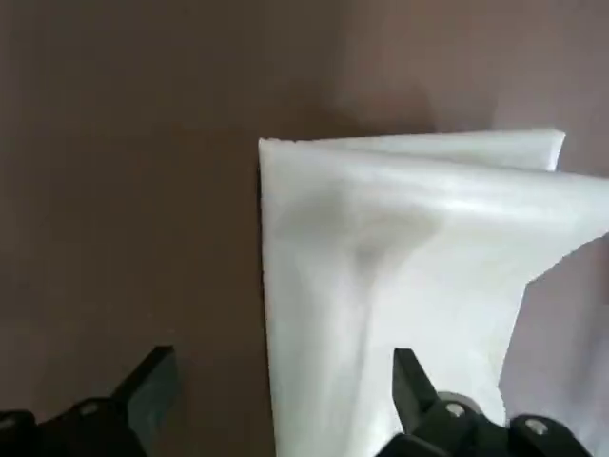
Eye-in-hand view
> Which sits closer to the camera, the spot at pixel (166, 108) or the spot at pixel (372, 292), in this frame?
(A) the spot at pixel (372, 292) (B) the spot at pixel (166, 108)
B
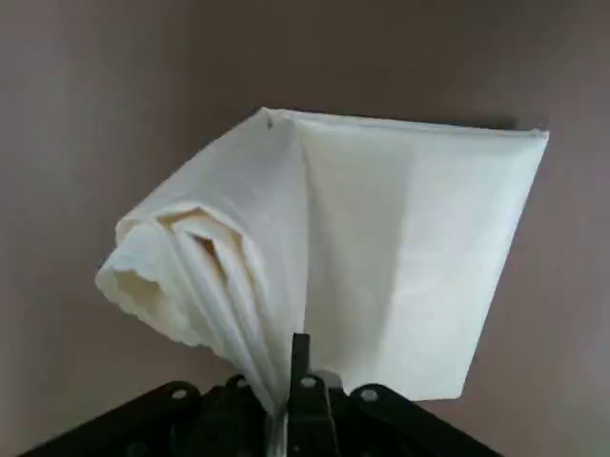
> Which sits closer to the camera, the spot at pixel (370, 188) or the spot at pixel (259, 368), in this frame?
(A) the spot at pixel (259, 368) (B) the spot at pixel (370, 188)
A
